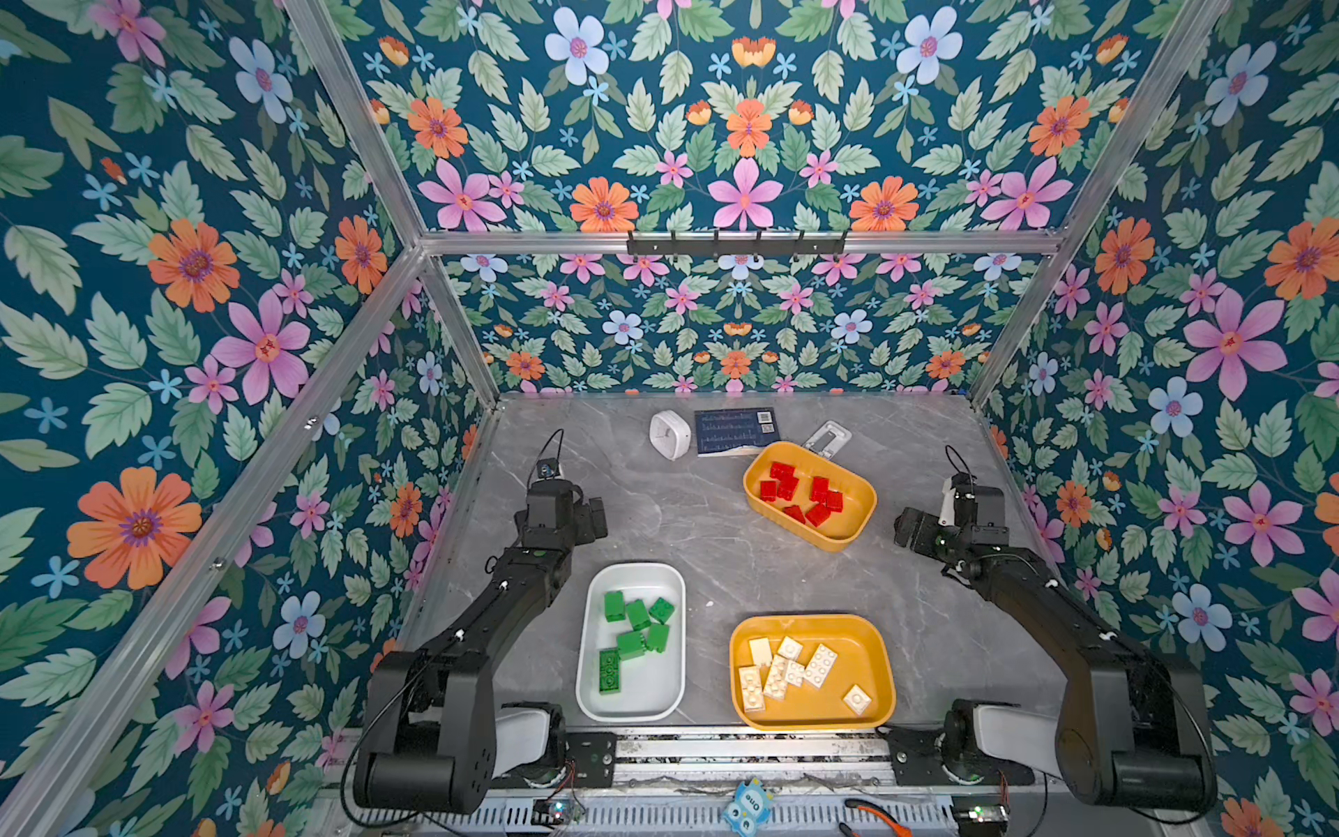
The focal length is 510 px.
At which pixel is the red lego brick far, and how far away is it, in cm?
(784, 474), 105.2 cm
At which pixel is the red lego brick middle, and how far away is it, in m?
(819, 486), 1.035 m
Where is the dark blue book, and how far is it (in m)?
(718, 432), 1.139 m
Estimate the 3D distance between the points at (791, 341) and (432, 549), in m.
0.87
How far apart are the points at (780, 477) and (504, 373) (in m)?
0.70
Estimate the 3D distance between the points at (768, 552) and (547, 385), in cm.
66.6
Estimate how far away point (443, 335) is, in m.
1.07
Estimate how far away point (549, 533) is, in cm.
68.5
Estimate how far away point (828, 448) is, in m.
1.10
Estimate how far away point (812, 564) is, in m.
0.95
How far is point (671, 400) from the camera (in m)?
1.23
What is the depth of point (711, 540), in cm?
98.3
